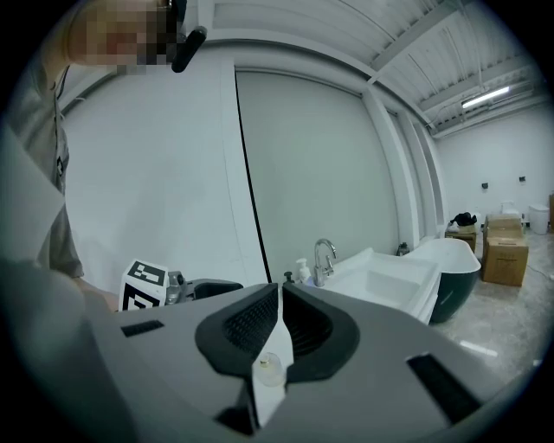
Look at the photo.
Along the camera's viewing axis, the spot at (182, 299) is 158 millimeters out.
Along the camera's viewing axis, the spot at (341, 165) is 964 millimeters out.
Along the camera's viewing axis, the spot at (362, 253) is 805 millimeters out.
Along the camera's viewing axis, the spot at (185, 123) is 512 millimeters out.
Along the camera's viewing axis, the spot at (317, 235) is 860 millimeters out.
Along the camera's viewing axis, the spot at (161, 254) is 471 millimeters out.
